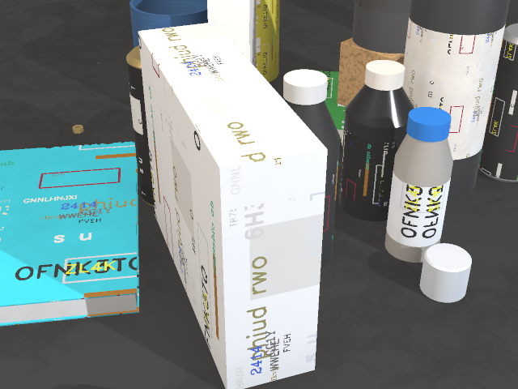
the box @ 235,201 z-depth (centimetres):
38
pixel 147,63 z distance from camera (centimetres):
51
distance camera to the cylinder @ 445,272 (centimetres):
51
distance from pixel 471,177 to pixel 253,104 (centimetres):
29
